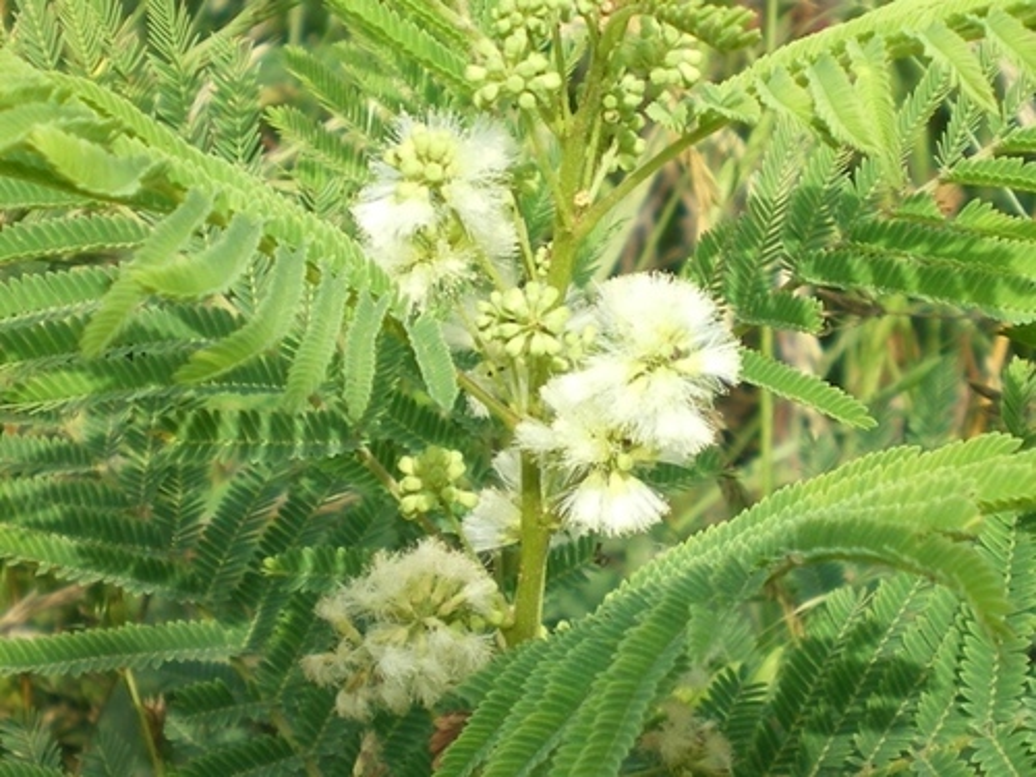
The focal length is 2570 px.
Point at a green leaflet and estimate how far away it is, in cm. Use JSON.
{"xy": [260, 436], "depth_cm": 51.0}
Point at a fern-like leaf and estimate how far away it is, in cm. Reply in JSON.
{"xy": [257, 326], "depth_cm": 42.6}
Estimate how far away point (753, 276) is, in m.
0.542
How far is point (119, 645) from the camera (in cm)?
53.1
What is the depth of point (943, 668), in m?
0.503
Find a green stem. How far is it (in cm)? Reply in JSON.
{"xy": [581, 154], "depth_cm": 49.4}
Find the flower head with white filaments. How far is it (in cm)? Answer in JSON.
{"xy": [632, 400], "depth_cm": 47.7}
